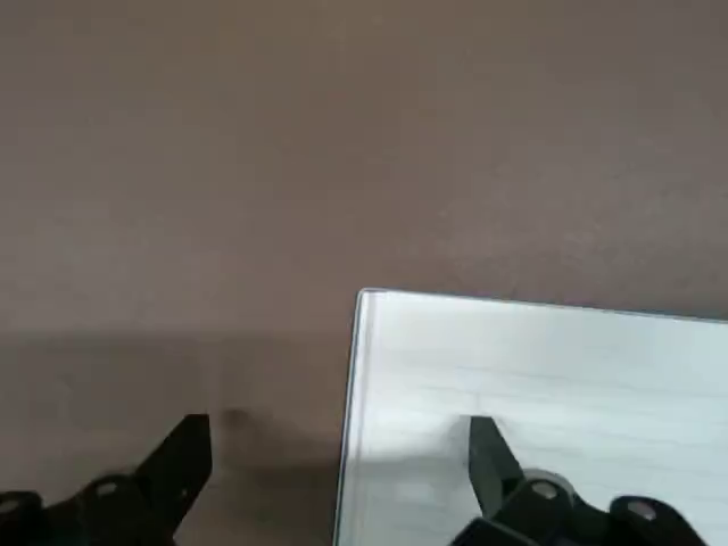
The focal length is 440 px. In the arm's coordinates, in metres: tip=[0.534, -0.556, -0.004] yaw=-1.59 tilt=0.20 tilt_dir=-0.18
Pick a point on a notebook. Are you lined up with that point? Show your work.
Notebook: pixel (605, 398)
Spot straight below the gripper: (342, 422)
Gap right in the picture ≈ 0.089 m
Gap up in the picture ≈ 0.011 m
Picture right, in the arm's axes = (cos(yaw), sin(yaw)) = (cos(-1.59), sin(-1.59)) = (-0.019, -1.000)
Picture up, in the arm's axes = (-sin(yaw), cos(yaw)) = (1.000, -0.019)
Move = gap right * picture right + gap up * picture up = 0.089 * (-0.019, -1.000) + 0.011 * (1.000, -0.019) = (0.009, -0.089) m
Target = tip + move = (0.534, -0.556) + (0.009, -0.089) = (0.543, -0.645) m
Distance to move = sqrt(0.009^2 + (-0.089)^2) = 0.089 m
Lined up (within 0.02 m)? 0.089 >= 0.02, so no
